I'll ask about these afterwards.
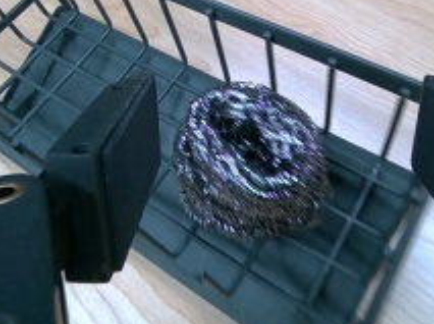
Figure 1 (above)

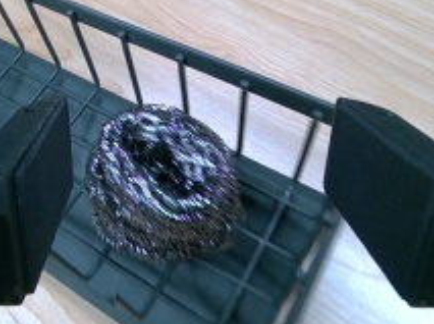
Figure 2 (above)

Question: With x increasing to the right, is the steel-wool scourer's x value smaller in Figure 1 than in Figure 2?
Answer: No.

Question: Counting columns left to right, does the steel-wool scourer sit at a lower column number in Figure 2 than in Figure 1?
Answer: Yes.

